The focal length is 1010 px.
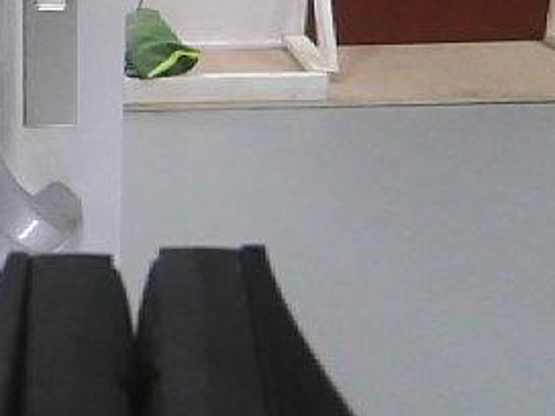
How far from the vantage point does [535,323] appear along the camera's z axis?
1945mm

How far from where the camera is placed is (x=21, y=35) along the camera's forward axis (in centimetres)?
47.8

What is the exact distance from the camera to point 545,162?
8.830 feet

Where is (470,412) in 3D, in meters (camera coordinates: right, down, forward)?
(0.286, 0.305, 1.664)

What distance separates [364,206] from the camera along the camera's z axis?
236.6 cm

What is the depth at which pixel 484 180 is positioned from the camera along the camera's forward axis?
2.55m

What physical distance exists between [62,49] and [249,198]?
1.88 metres

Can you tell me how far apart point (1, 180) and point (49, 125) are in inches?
1.62

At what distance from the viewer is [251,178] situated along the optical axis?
2.48 m

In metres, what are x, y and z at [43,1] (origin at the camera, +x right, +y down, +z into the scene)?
(-0.113, -0.100, 0.475)

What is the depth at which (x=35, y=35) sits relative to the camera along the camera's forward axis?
1.576 ft

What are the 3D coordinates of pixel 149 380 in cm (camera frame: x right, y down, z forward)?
(-1.1, 1.5, 9.1)

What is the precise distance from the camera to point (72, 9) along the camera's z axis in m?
0.48

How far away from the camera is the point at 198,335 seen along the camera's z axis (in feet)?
0.32
